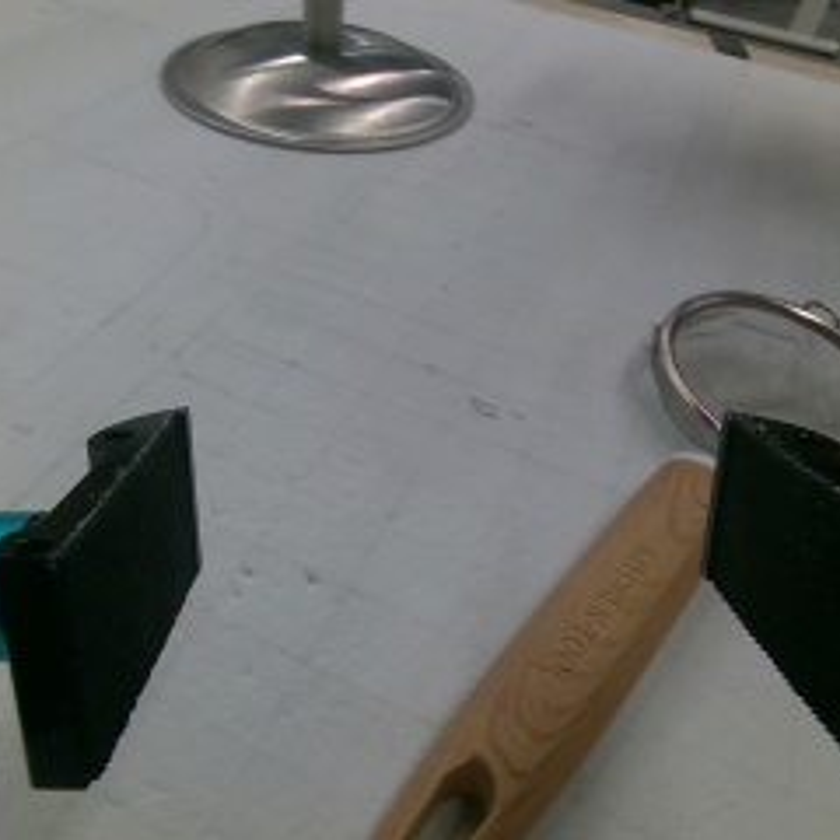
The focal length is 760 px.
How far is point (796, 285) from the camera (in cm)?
28.4
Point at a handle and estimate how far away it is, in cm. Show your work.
Position in the image: (582, 645)
Edges: (517, 634), (617, 705)
Apparent size = sqrt((617 - 517)**2 + (705 - 634)**2) = 123 px
Real size ~ 2.2 cm
Distance from the camera = focal length * real size / apparent size = 760 * 2.2 / 123 = 13.6 cm
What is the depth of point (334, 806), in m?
0.14
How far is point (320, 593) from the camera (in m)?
0.17
